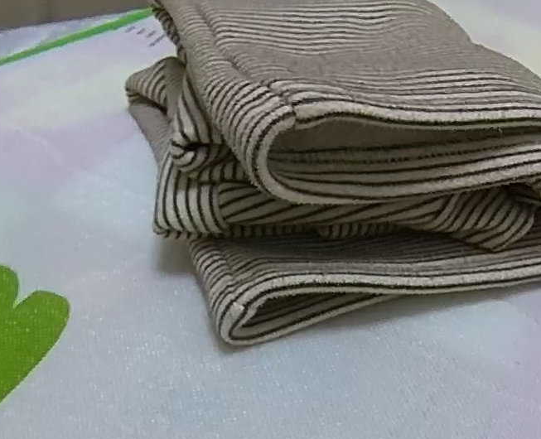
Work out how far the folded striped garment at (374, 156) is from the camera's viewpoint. 18.3cm
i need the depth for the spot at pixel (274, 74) 17.8cm
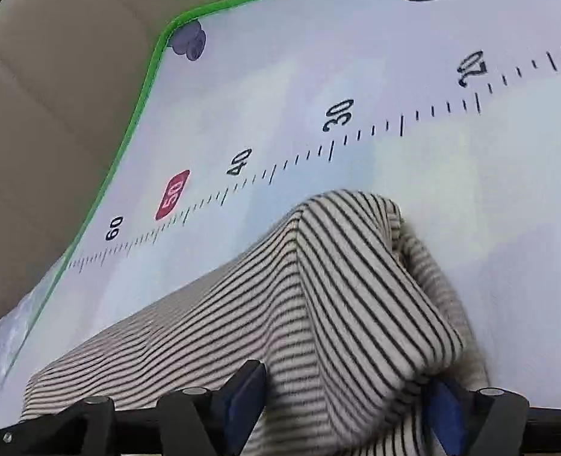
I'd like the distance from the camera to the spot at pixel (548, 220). 15.0cm
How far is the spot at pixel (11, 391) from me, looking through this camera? 44.0cm
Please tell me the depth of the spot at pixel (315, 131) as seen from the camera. 31.4cm
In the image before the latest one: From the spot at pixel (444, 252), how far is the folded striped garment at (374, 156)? 4.7cm
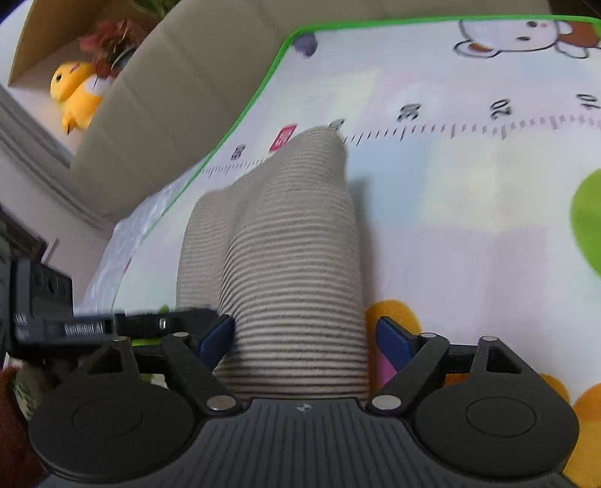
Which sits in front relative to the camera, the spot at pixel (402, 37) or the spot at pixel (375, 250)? The spot at pixel (375, 250)
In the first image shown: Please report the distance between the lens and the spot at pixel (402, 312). 19.9cm
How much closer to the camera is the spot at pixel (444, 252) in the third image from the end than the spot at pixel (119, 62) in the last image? 34.0cm
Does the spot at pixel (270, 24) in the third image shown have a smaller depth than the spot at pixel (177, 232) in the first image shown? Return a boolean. False
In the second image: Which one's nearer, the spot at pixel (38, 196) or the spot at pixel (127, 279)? The spot at pixel (127, 279)
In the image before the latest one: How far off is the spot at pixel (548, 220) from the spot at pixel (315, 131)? 19.2cm
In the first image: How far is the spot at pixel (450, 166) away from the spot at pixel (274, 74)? 5.9cm
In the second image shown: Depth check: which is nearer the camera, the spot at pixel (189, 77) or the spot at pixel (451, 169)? The spot at pixel (451, 169)
